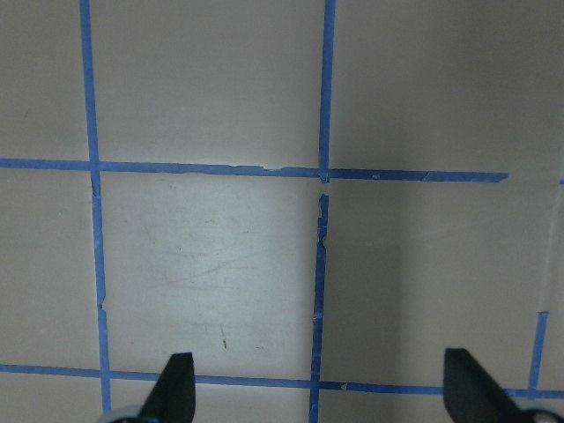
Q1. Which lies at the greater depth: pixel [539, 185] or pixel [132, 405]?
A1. Pixel [132, 405].

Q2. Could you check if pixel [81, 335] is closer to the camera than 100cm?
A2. Yep.

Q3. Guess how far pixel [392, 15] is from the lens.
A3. 39.0cm.

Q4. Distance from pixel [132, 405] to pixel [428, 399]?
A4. 34.0cm.

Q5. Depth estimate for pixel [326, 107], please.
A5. 40.7cm.

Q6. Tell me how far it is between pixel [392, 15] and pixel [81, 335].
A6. 47.3cm.

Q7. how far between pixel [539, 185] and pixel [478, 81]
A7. 12.3cm.

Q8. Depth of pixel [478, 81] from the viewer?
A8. 39.7cm.

